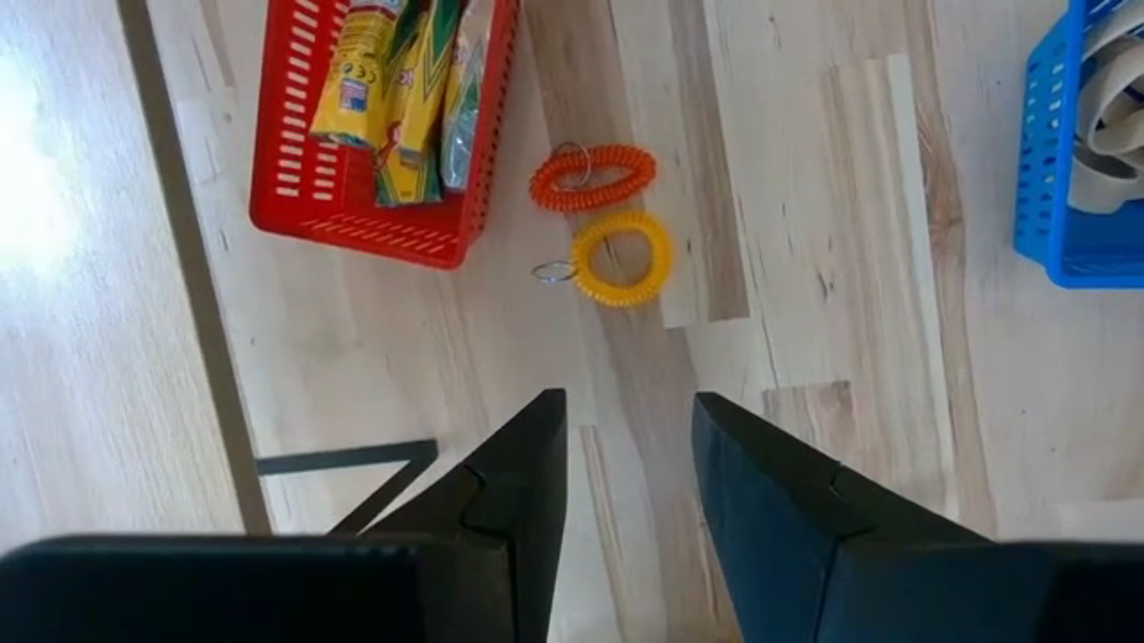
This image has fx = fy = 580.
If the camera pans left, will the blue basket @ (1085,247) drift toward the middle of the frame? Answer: no
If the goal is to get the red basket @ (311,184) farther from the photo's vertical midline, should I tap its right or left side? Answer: right
